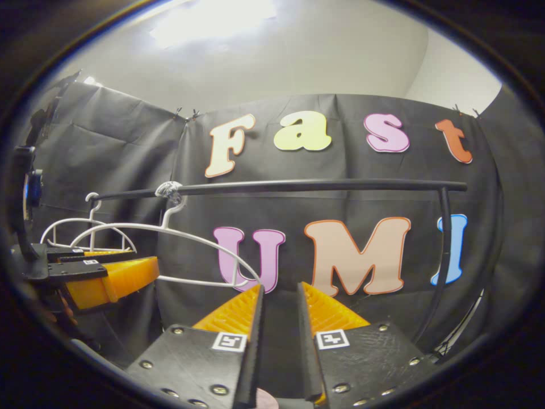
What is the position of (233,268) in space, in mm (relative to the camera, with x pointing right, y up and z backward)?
(-158, -286, -666)

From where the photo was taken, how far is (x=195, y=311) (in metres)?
0.596

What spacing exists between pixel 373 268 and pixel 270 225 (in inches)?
15.80

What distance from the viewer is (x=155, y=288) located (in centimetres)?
66.4

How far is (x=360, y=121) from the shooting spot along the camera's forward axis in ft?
2.326

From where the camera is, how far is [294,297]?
1.801ft

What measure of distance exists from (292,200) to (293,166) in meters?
0.166

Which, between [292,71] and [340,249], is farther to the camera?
[292,71]

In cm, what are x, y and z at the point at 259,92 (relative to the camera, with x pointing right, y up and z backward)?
(-9.2, 84.3, -99.6)

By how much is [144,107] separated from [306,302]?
129.7cm

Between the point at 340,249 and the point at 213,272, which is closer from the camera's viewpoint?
the point at 340,249

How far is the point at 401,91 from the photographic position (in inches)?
28.84

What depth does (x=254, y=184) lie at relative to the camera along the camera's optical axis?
0.269 m

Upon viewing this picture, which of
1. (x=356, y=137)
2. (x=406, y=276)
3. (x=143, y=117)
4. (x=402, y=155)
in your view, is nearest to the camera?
(x=406, y=276)

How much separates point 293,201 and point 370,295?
0.466 metres

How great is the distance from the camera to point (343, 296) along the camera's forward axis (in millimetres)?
498

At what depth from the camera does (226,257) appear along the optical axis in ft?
2.266

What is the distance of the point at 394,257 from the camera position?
472mm

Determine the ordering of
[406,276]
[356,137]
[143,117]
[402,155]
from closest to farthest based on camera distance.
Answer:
[406,276]
[402,155]
[356,137]
[143,117]

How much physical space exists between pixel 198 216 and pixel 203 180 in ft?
0.633

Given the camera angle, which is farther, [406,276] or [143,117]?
[143,117]

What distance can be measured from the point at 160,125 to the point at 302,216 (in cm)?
105.1

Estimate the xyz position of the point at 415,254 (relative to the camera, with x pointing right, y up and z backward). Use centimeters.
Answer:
(48.8, -19.0, -45.6)
